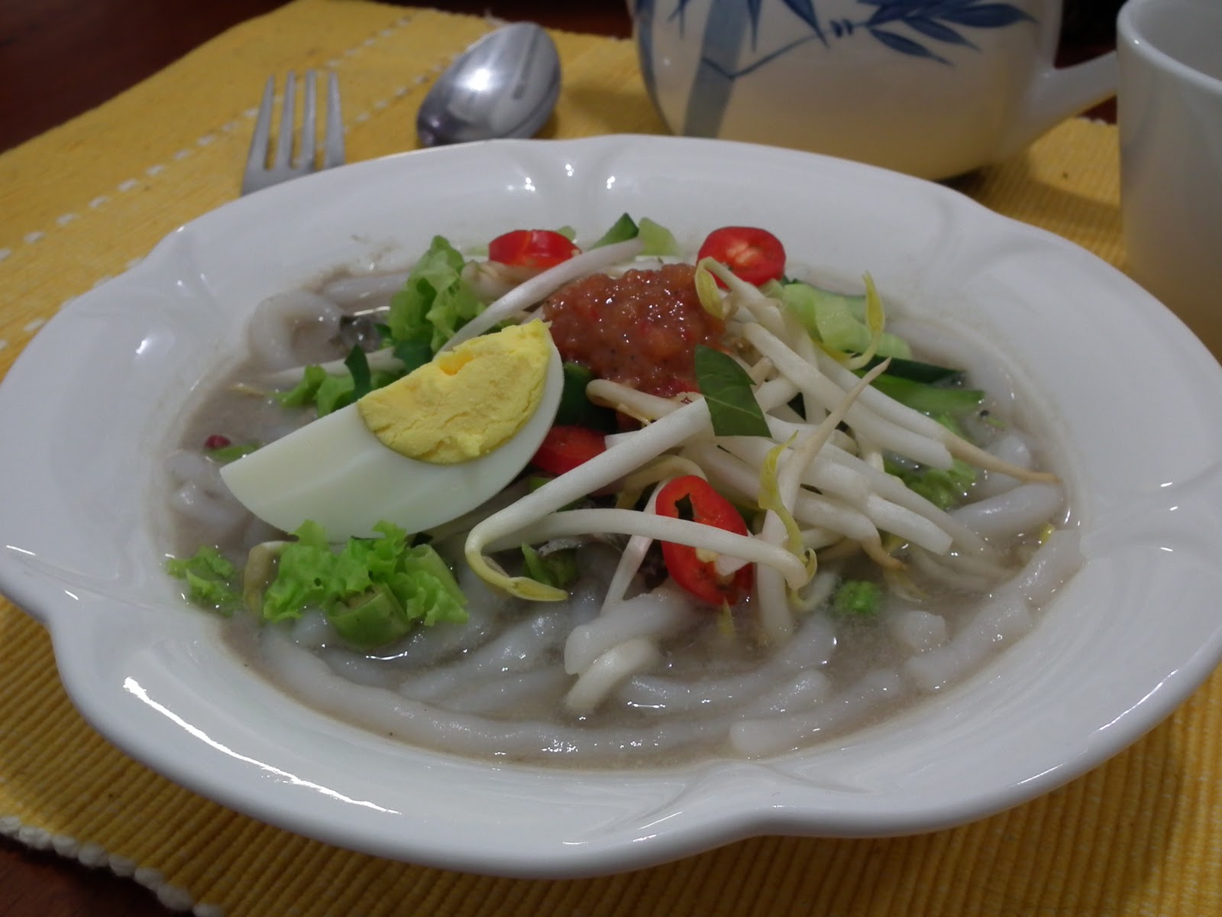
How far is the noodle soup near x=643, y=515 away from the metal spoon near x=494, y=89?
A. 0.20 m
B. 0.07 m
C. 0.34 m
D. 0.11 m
A
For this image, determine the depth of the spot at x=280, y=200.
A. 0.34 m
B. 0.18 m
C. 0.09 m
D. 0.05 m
A
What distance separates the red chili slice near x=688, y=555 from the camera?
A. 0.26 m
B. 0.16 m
A
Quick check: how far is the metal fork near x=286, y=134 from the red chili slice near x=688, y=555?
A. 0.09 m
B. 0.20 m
B
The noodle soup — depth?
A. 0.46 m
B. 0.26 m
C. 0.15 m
B
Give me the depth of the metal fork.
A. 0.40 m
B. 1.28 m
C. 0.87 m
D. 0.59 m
A
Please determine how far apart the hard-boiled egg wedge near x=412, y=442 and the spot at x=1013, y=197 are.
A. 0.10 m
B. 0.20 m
B
